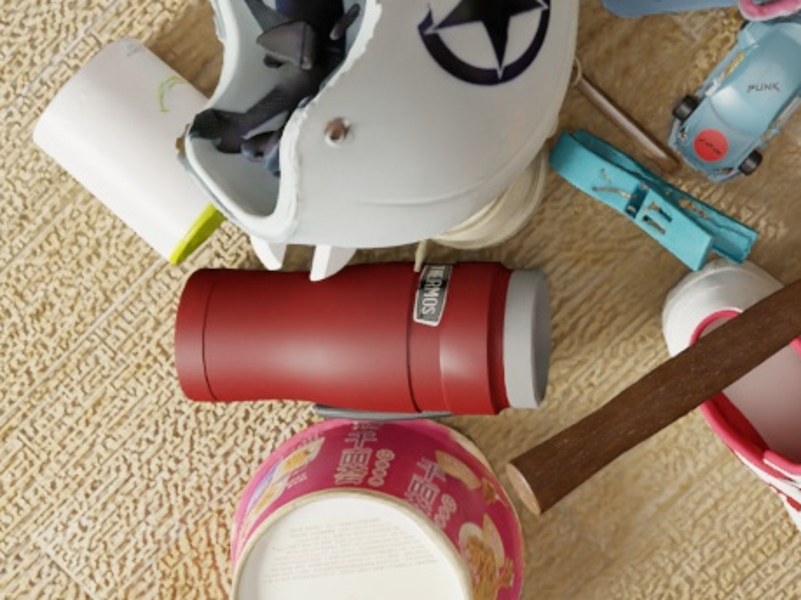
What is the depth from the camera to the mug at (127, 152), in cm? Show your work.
Opposite edges: (65, 83), (222, 222)
Real size across the line of sight ≈ 11.8 cm
Size in the image = √((222 − 65)² + (222 − 83)²) = 210 px
Focal length ≈ 1600 px
Distance from the camera = focal length × real size / size in the image = 1600 × 11.8 / 210 = 89.9 cm
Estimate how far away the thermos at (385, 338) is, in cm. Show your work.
Opposite edges: (174, 338), (551, 338)
Real size across the line of sight ≈ 21.3 cm
Size in the image = 551 − 174 = 377 px
Distance from the camera = focal length × real size / size in the image = 1600 × 21.3 / 377 = 90.4 cm
